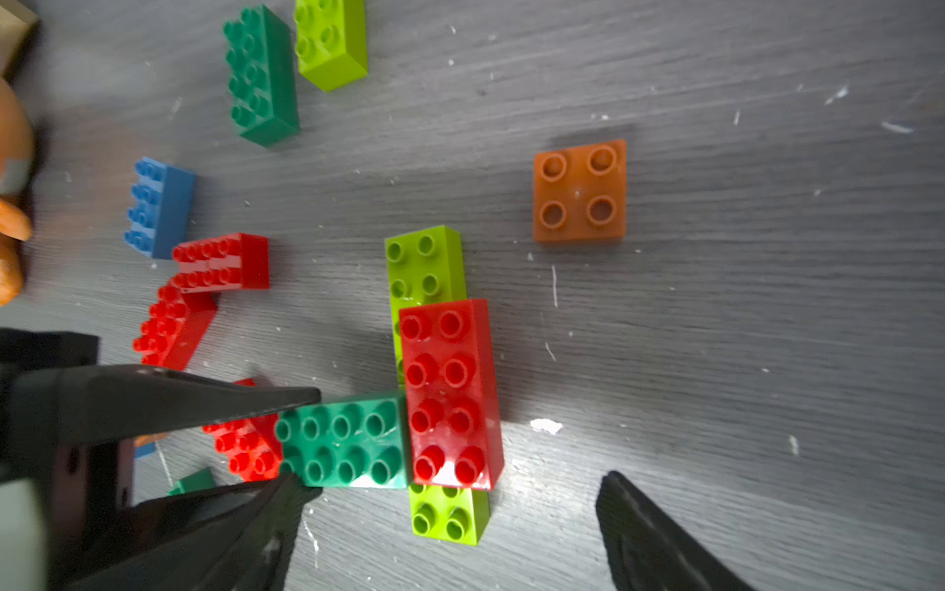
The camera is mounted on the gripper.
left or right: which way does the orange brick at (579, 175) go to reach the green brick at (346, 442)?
left
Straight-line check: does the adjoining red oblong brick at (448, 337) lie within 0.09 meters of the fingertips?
Yep.
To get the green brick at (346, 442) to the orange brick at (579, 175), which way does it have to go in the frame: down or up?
up
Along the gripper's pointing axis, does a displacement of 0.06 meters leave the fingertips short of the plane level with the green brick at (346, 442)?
Nope.
